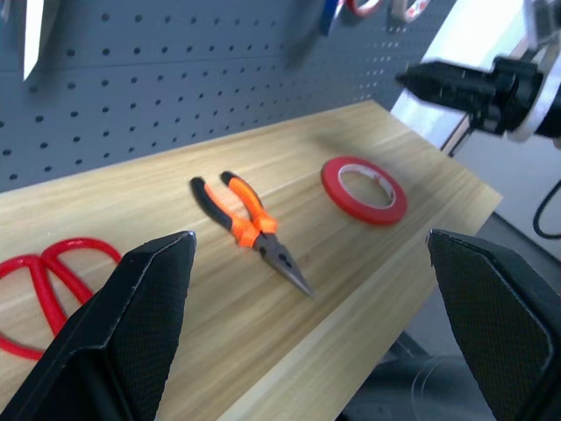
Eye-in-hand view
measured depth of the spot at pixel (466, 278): 83mm.
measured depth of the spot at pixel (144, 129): 325mm.
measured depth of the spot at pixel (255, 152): 414mm.
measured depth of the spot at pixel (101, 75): 261mm.
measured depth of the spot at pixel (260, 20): 329mm.
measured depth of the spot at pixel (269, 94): 421mm.
